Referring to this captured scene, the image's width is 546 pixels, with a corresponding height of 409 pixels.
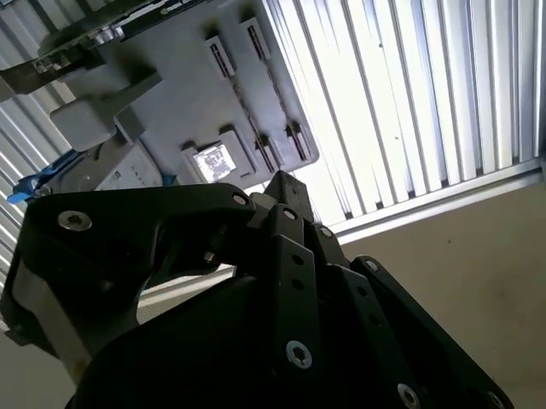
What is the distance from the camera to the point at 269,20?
0.303m

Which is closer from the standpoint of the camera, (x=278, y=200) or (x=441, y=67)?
(x=278, y=200)

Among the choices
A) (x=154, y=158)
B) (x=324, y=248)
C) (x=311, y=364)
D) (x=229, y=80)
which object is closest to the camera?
(x=311, y=364)

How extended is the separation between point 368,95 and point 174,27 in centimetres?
19.7

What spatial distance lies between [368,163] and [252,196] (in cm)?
28.5

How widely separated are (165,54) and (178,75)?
2.2 cm

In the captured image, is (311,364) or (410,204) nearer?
(311,364)

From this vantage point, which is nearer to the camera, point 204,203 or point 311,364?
point 311,364

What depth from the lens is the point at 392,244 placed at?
457mm

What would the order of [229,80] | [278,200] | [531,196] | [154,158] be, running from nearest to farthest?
[278,200] → [229,80] → [154,158] → [531,196]

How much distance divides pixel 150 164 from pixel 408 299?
1.041 ft

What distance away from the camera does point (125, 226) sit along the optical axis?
0.259ft

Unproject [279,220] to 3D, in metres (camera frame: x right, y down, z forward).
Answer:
(0.002, 0.005, 0.112)

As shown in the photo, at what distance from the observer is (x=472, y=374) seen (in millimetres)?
81

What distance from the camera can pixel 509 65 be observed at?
12.89 inches

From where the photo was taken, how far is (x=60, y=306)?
0.065 m

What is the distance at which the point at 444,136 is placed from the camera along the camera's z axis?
0.367m

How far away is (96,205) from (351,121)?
1.043 feet

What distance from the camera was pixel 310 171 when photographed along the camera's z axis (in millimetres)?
390

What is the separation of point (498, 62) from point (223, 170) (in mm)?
296

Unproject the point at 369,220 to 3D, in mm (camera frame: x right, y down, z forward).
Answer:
(124, 21, 427)

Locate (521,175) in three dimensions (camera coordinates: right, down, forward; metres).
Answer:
(0.297, -0.033, 0.397)

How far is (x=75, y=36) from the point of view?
25.2 cm
